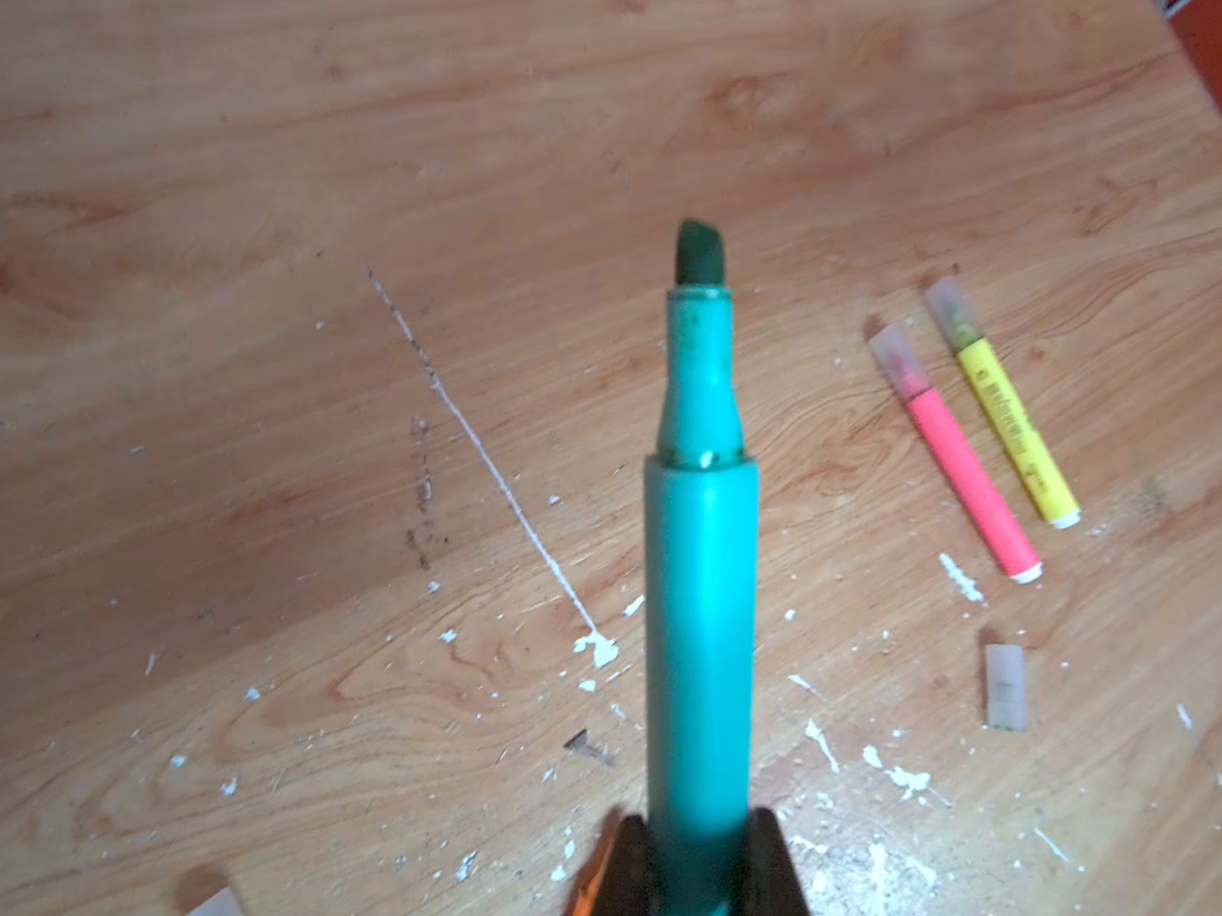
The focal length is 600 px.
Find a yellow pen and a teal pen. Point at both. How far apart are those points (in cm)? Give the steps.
Yellow pen: at (1026, 450), depth ≈ 30.3 cm
Teal pen: at (700, 472), depth ≈ 7.2 cm
Offset across the image ≈ 17.0 cm
Depth offset = 30.3 − 7.2 = 23.1 cm
Distance = √(offset across the image² + depth offset²) = √(17.0² + 23.1²) = 28.7 cm
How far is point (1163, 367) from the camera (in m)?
0.358
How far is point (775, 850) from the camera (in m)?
0.083
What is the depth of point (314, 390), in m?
0.233
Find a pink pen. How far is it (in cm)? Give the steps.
Pixel: (889, 347)
Opposite edges: (881, 330), (1031, 581)
Size in pixels = √((1031 − 881)² + (581 − 330)²) = 292 px
Real size ≈ 13.4 cm
Distance from the camera = focal length × real size / size in pixels = 600 × 13.4 / 292 = 27.5 cm
